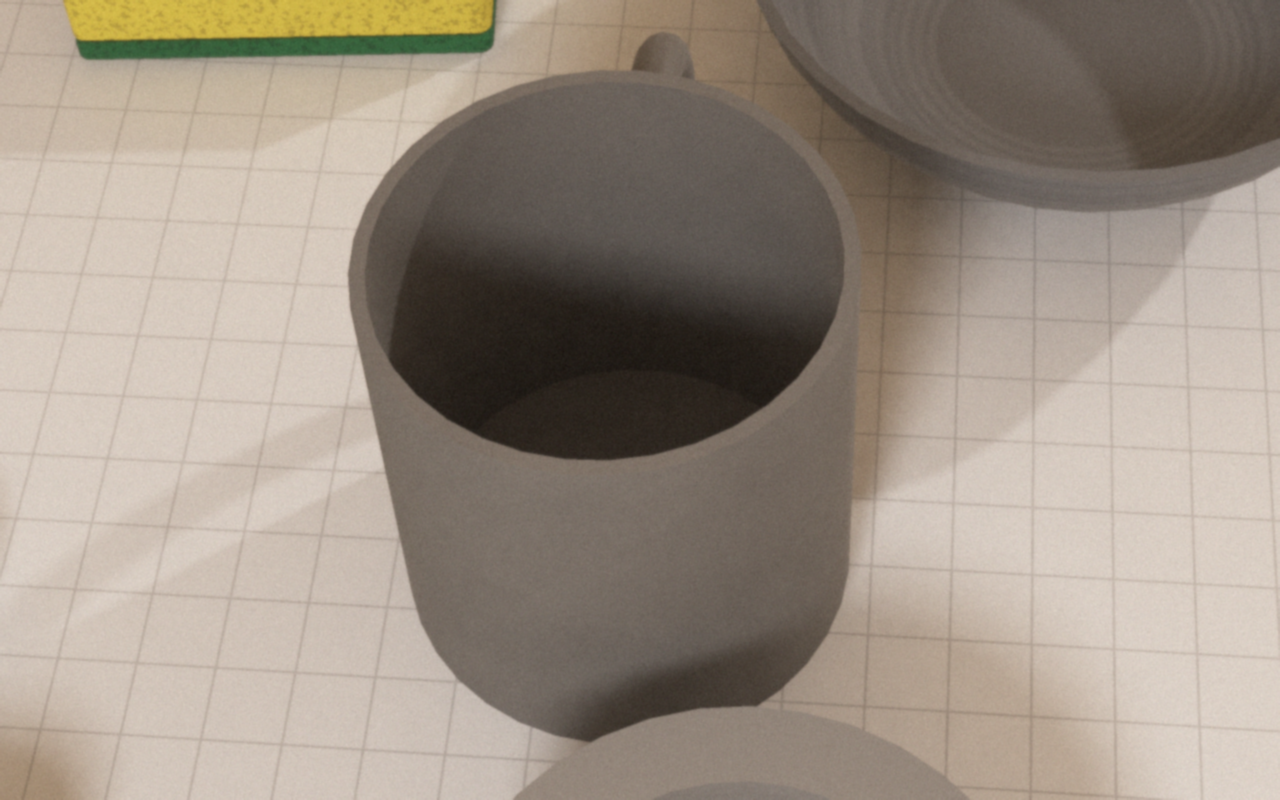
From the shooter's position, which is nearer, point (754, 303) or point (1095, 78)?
point (754, 303)

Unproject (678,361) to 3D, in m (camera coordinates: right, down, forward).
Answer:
(0.008, -0.008, 0.567)

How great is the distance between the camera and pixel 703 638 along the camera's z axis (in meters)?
0.496

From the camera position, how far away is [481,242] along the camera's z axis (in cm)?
52.1

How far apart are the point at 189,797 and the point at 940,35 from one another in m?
0.251

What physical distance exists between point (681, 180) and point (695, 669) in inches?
3.74

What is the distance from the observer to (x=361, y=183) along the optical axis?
61.1 cm

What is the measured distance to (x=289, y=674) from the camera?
1.760 ft

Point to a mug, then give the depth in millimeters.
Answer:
[614, 342], 564 millimeters

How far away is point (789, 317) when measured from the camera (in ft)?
1.733

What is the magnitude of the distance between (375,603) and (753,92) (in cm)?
15.9

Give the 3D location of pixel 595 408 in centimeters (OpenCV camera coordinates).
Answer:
(-1.0, 0.2, 56.6)

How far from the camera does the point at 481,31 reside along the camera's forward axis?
24.62 inches

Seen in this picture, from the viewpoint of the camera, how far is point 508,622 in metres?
0.495

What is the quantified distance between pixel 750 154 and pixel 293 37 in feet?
0.561

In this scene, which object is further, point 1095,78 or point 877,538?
point 1095,78

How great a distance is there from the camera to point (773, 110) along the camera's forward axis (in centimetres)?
61.8

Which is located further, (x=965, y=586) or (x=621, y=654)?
(x=965, y=586)
